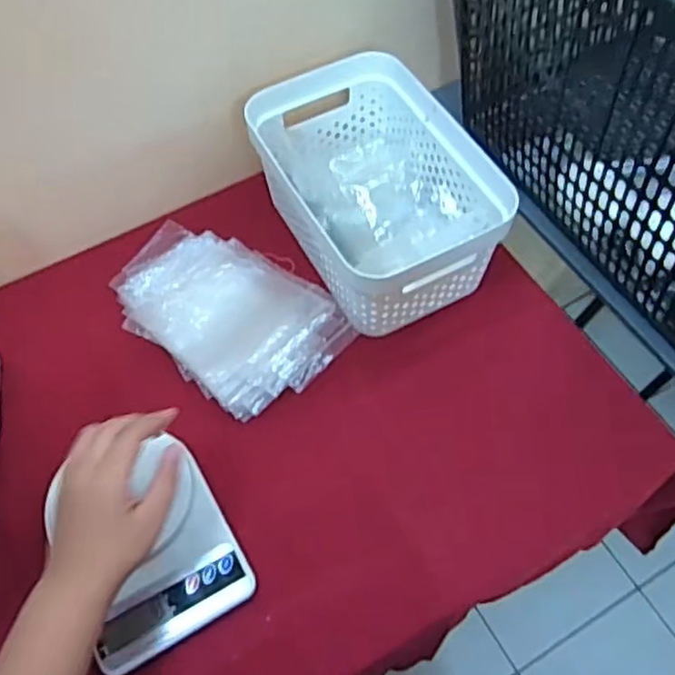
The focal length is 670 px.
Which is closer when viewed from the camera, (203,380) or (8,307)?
(203,380)

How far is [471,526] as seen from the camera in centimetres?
60.1

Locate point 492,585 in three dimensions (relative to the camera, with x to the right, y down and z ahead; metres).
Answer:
(0.138, 0.221, 0.598)

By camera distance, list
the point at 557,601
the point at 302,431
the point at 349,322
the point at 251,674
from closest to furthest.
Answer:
the point at 251,674, the point at 302,431, the point at 349,322, the point at 557,601

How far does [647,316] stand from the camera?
62.6cm

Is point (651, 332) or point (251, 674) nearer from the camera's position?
point (251, 674)

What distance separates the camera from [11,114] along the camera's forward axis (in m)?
0.67

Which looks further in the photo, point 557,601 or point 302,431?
point 557,601

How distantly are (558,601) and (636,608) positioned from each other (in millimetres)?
152

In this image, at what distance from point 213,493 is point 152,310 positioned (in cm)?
18.7

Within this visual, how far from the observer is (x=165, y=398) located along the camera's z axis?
2.046 feet

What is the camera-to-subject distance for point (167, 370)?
63.8cm

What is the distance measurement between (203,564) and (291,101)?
449 mm

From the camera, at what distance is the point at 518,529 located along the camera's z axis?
0.61 meters

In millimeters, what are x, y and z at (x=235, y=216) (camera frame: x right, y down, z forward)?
(-110, -131, 729)

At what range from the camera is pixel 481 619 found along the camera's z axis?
4.161 ft

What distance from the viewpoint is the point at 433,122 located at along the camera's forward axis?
66.8 cm

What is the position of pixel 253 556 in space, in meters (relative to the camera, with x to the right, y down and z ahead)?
(-0.067, 0.177, 0.542)

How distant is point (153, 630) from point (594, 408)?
43.5 cm

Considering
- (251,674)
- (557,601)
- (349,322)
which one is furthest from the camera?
(557,601)

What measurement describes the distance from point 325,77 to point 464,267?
24.6 cm

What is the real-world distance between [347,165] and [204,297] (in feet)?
0.65

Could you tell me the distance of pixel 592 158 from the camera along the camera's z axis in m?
0.56
